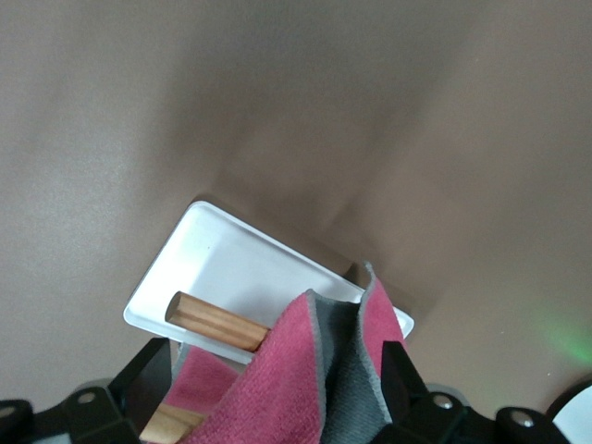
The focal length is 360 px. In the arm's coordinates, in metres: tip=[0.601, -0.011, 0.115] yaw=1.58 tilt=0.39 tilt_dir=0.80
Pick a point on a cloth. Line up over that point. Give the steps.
Cloth: at (305, 370)
Going straight down, the gripper lands at: (275, 359)
Gap right in the image ≈ 0.014 m
Gap up in the image ≈ -0.007 m
Image right, in the arm's axes = (cos(yaw), sin(yaw)) = (cos(1.58), sin(1.58)) = (-0.009, 1.000)
Image up, in the arm's axes = (-sin(yaw), cos(yaw)) = (-1.000, -0.009)
Move = gap right × image right + gap up × image up = 0.014 × (-0.009, 1.000) + (-0.007) × (-1.000, -0.009) = (0.007, 0.014) m
Target = tip + move = (0.601, -0.011) + (0.007, 0.014) = (0.608, 0.003) m
Distance to move = √(0.007² + 0.014²) = 0.016 m
Lined up before moving (within 0.02 m)? 0.016 < 0.02, so yes
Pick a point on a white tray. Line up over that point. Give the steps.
White tray: at (230, 268)
Going straight down, the gripper lands at: (275, 359)
Gap right in the image ≈ -0.008 m
Gap up in the image ≈ -0.007 m (as if seen from straight overhead; perspective puts the point's pixel above the landing spot)
Image right, in the arm's axes = (cos(yaw), sin(yaw)) = (cos(1.58), sin(1.58)) = (-0.009, 1.000)
Image up, in the arm's axes = (-sin(yaw), cos(yaw)) = (-1.000, -0.009)
Move = gap right × image right + gap up × image up = -0.008 × (-0.009, 1.000) + (-0.007) × (-1.000, -0.009) = (0.007, -0.008) m
Target = tip + move = (0.601, -0.011) + (0.007, -0.008) = (0.608, -0.019) m
Distance to move = √(0.007² + (-0.008)²) = 0.011 m
Lined up before moving (within 0.02 m)? 0.011 < 0.02, so yes
